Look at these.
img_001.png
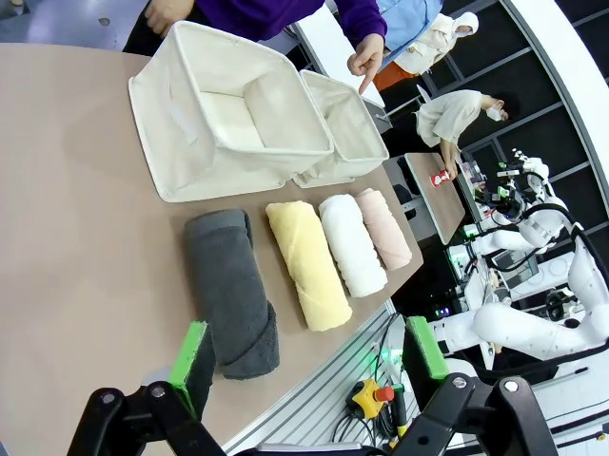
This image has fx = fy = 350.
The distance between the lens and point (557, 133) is one hundred thirty inches.
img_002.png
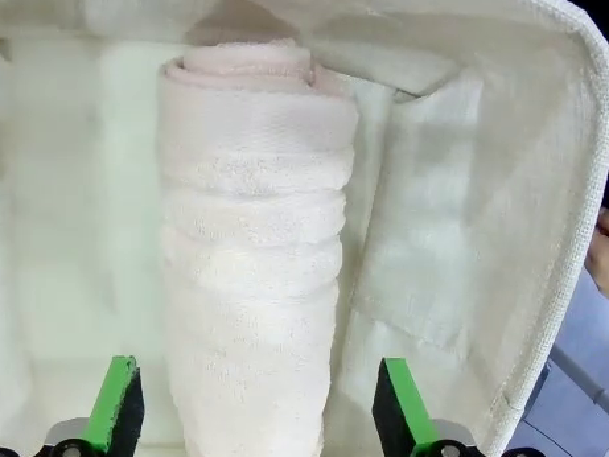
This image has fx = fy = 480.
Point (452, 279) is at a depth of eight inches.
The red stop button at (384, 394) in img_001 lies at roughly thirty inches from the camera.
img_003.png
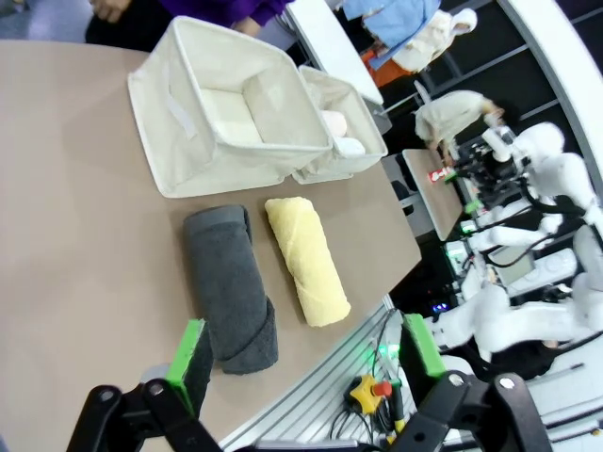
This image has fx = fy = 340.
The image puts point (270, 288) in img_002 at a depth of seven inches.
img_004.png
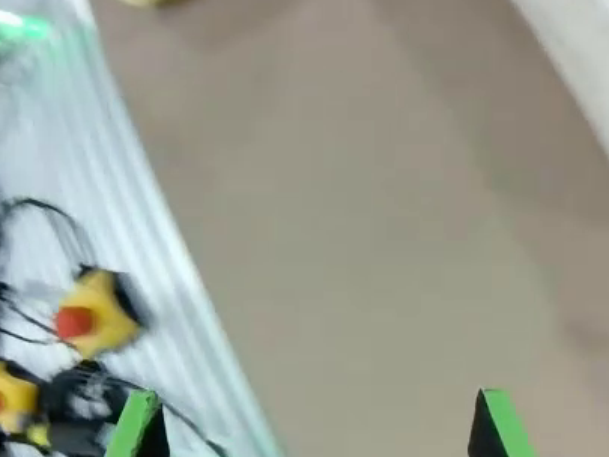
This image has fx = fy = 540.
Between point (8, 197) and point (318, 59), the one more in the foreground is point (318, 59).
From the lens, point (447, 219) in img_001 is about eighty-five inches away.
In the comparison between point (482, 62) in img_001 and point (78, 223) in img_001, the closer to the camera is point (78, 223) in img_001.
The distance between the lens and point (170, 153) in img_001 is sixteen inches.
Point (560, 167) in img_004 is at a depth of thirteen inches.
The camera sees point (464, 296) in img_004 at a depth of fourteen inches.
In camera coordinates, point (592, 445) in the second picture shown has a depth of forty-nine inches.
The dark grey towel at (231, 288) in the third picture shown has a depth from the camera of fifteen inches.
